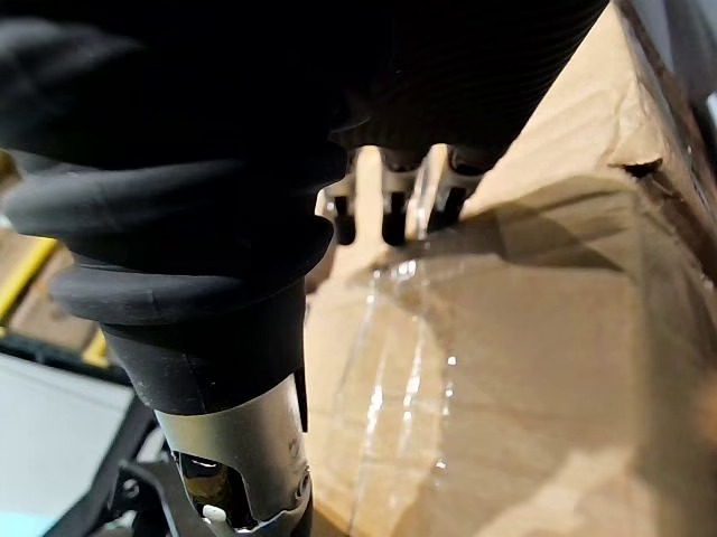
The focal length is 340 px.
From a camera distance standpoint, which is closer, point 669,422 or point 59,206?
point 59,206

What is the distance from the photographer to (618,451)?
9.6cm

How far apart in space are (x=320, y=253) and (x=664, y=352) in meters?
0.110

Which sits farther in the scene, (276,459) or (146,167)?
(276,459)

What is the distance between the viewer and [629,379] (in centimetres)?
10.0

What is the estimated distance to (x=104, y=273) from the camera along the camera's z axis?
57 mm

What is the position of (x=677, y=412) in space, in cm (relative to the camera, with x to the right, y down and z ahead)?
(9.5, 3.8, 9.6)

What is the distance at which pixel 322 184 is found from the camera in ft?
0.207

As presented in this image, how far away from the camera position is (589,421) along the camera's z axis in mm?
104

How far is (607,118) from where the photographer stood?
5.16 inches

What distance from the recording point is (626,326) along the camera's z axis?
0.106m

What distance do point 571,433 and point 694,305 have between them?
2.29 inches

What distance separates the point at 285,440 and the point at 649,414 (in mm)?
102

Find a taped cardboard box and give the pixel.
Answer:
[504, 357]

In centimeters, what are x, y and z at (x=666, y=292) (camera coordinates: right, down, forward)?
(10.1, 0.3, 10.8)

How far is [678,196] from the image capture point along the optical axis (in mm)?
116

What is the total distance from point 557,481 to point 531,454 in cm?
1.0
